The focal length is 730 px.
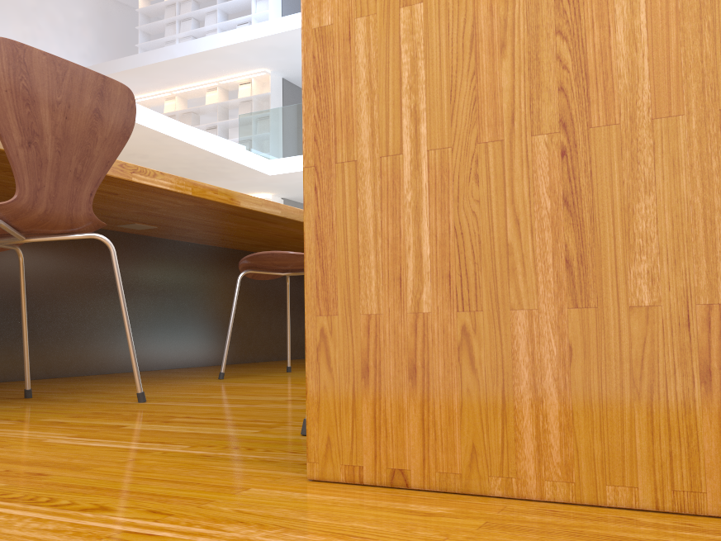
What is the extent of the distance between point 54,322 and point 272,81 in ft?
32.1

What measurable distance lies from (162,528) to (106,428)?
2.14 feet

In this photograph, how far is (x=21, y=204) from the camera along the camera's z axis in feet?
4.53

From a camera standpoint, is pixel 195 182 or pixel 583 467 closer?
pixel 583 467

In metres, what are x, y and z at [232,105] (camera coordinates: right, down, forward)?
(-2.15, -2.77, 12.26)

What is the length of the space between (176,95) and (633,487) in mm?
12954

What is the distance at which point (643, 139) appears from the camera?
60 cm

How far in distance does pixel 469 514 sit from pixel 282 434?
518mm

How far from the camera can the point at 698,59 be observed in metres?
0.58

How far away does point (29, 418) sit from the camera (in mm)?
1307

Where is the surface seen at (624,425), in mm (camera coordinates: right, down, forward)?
(211, 124, 589)

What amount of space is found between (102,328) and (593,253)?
2479 mm

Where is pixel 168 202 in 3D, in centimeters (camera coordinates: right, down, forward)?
(-60, -21, 228)

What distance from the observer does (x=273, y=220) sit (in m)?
2.69

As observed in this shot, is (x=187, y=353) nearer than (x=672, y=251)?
No

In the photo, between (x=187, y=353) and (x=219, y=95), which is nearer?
(x=187, y=353)

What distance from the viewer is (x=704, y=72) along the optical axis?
580 mm

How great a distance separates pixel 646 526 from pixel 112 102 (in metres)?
1.37

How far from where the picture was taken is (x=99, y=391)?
190cm

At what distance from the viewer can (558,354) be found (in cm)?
62

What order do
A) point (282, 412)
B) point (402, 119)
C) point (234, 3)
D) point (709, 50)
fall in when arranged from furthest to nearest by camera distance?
point (234, 3), point (282, 412), point (402, 119), point (709, 50)

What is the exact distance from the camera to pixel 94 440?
101 cm

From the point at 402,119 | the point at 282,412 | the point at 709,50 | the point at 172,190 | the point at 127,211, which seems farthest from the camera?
the point at 127,211
